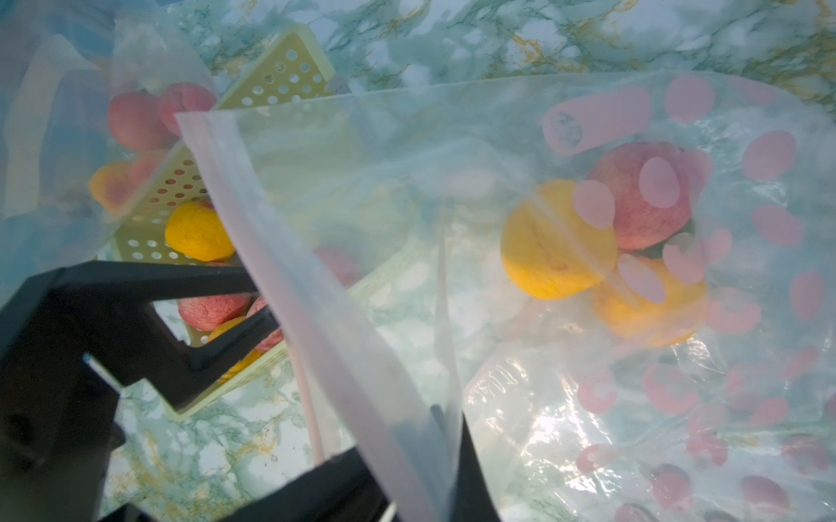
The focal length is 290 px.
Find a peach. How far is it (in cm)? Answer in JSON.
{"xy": [628, 176], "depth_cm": 23.6}
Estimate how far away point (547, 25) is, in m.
0.27
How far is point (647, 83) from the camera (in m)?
0.24
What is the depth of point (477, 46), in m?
0.29
